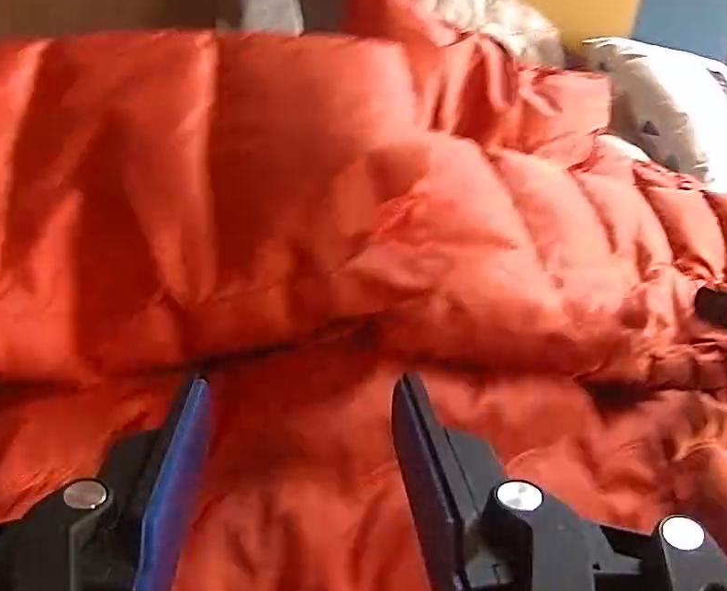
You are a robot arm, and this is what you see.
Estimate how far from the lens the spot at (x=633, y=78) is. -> 76.2 centimetres.
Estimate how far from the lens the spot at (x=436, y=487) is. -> 8.5 centimetres.
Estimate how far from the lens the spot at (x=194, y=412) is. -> 9.9 centimetres.
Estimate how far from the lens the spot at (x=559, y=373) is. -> 20.9 centimetres.
